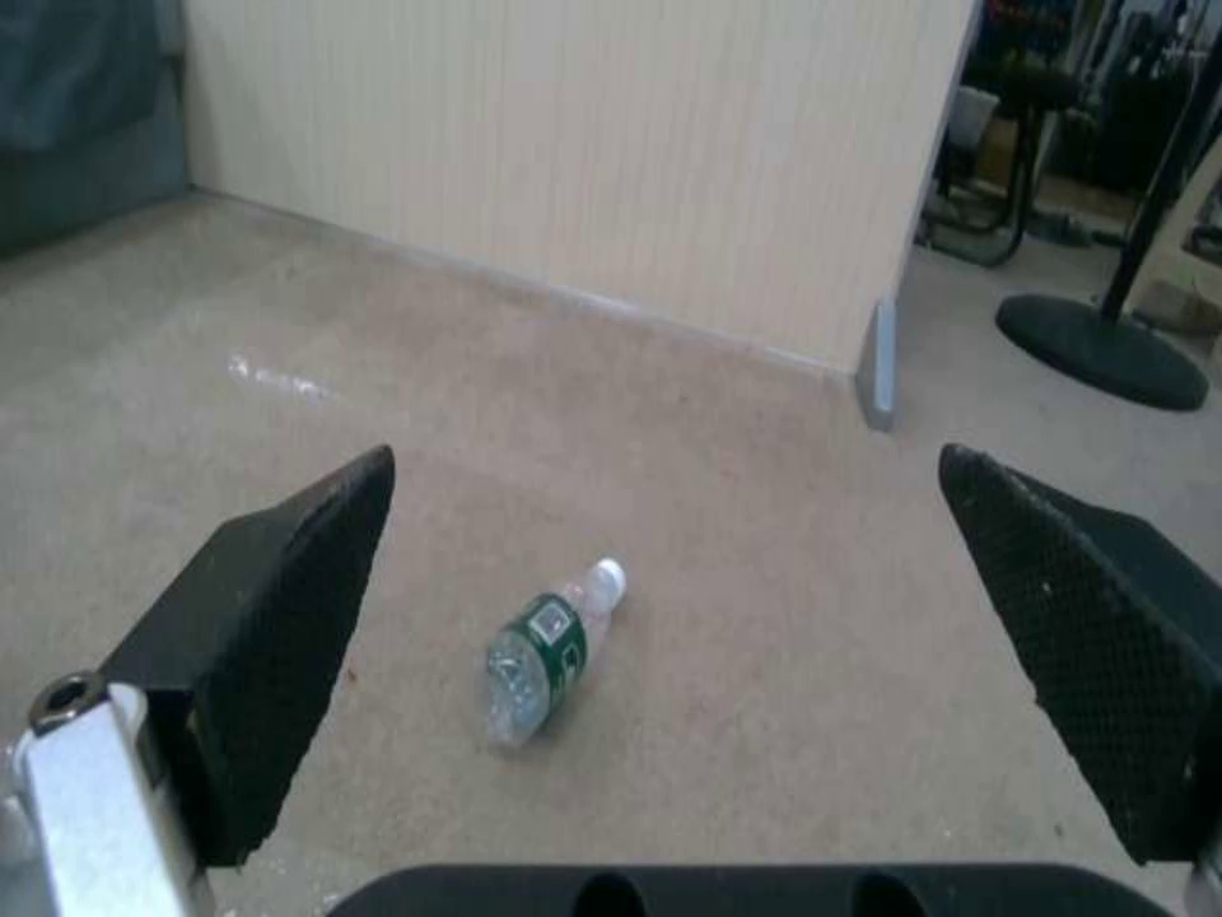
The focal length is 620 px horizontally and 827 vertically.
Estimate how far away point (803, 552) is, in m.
0.669
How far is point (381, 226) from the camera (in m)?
1.132
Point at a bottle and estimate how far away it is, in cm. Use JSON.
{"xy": [547, 648], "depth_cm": 43.5}
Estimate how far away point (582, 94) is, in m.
0.971
